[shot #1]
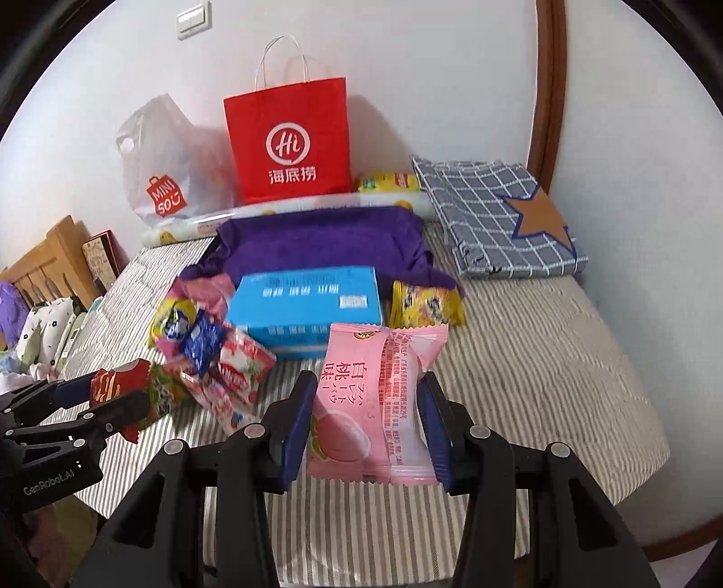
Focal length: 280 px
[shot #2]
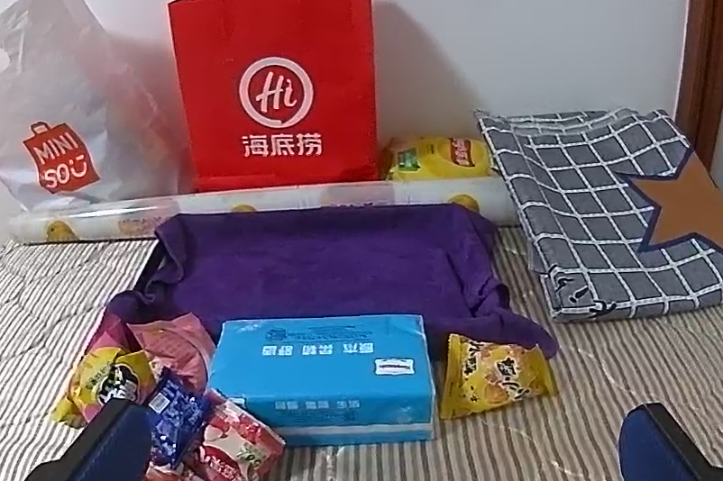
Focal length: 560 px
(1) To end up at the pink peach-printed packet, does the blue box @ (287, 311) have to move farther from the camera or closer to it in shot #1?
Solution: closer
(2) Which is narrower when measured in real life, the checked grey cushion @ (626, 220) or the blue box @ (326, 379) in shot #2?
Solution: blue box
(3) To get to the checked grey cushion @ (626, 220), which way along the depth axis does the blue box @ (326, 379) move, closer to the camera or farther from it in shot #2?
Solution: farther
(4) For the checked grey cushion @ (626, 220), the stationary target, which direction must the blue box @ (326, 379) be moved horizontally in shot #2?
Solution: right
